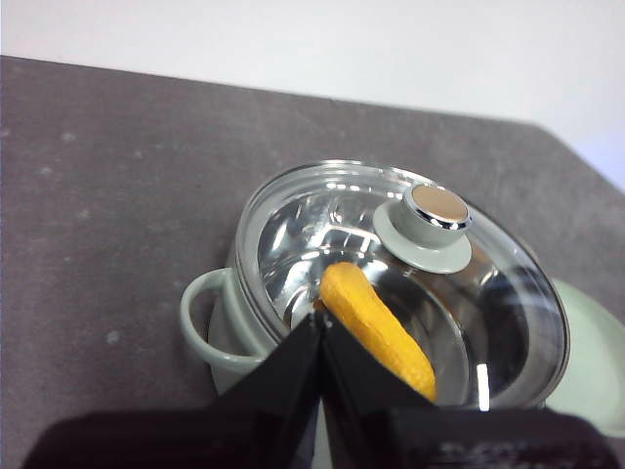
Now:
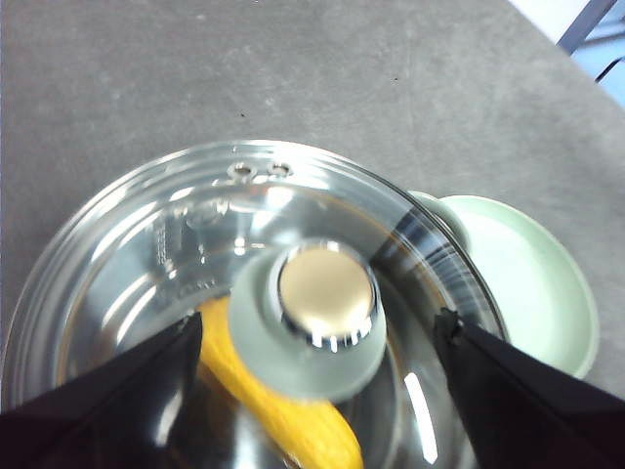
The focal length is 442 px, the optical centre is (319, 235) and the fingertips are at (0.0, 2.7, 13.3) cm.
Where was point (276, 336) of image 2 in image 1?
[404, 235]
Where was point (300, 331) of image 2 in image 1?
[425, 216]
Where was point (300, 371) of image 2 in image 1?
[415, 253]
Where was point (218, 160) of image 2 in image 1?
[364, 170]
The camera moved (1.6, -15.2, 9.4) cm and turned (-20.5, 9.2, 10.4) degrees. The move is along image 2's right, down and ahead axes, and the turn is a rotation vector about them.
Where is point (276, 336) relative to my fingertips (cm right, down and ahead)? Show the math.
In image 1: (404, 235)
Lens distortion: small
With the camera's turn undone = (404, 235) rotated by (20.5, -9.2, -10.4) degrees = (319, 62)
Parallax in y = 62 - 336 = -274 px
Pixels from centre = 62 - 235 = -173 px
Depth = (focal length * move down - pixels from centre * move ahead) / parallax = (442 * (-15.2) - (-173) * 9.4) / (-274) = (-6718.4 - (-1626.2)) / (-274) = -5092.2 / (-274) = 18.6 cm
Right of the camera = (x - centre x) * depth / focal length = (276 - 319) * 18.6 / 442 = -1.8 cm
Down from the camera = (y - centre y) * depth / focal length = (336 - 235) * 18.6 / 442 = 4.3 cm
Offset = (right, down, depth) - fingertips = (-1.8, 4.3, 18.6) - (0.0, 2.7, 13.3) = (-1.8, 1.6, 5.3) cm
Between the fingers? no
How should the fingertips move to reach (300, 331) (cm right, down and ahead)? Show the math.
In image 1: (425, 216)
Lens distortion: small
With the camera's turn undone = (425, 216) rotated by (20.5, -9.2, -10.4) degrees = (337, 37)
Parallax in y = 37 - 331 = -294 px
Pixels from centre = 37 - 235 = -198 px
Depth = (focal length * move down - pixels from centre * move ahead) / parallax = (442 * (-15.2) - (-198) * 9.4) / (-294) = (-6718.4 - (-1861.2)) / (-294) = -4857.2 / (-294) = 16.5 cm
Right of the camera = (x - centre x) * depth / focal length = (300 - 319) * 16.5 / 442 = -0.7 cm
Down from the camera = (y - centre y) * depth / focal length = (331 - 235) * 16.5 / 442 = 3.6 cm
Offset = (right, down, depth) - fingertips = (-0.7, 3.6, 16.5) - (0.0, 2.7, 13.3) = (-0.7, 0.9, 3.2) cm
Between the fingers? no
